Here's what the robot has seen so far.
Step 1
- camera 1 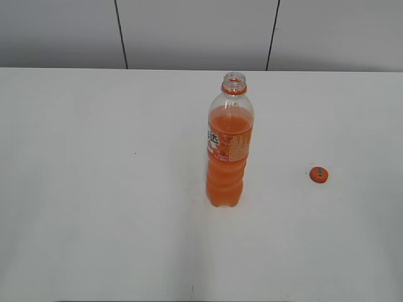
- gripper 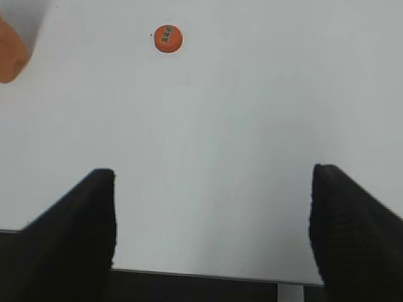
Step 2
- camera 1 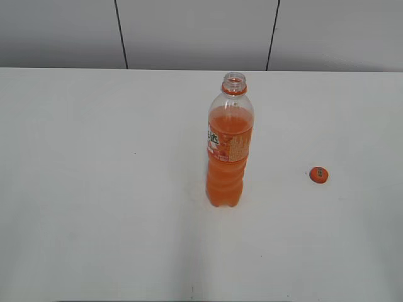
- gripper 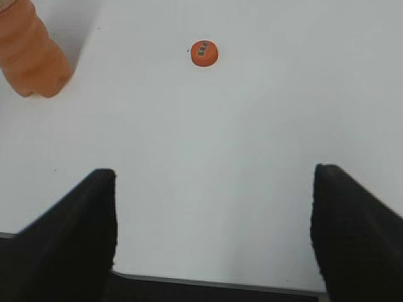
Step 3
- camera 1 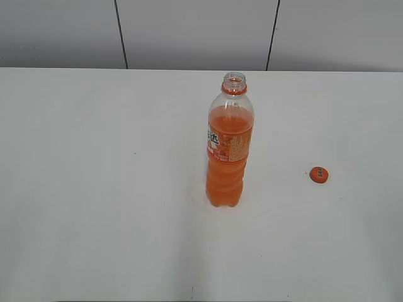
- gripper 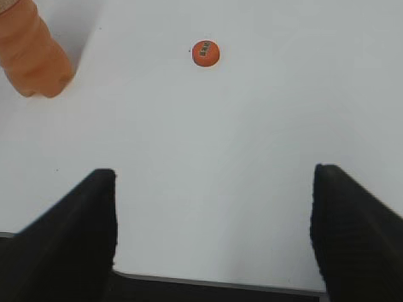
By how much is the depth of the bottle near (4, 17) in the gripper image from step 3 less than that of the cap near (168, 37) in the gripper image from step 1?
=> 8.6 cm
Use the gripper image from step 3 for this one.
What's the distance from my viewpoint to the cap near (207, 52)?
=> 44.5 cm
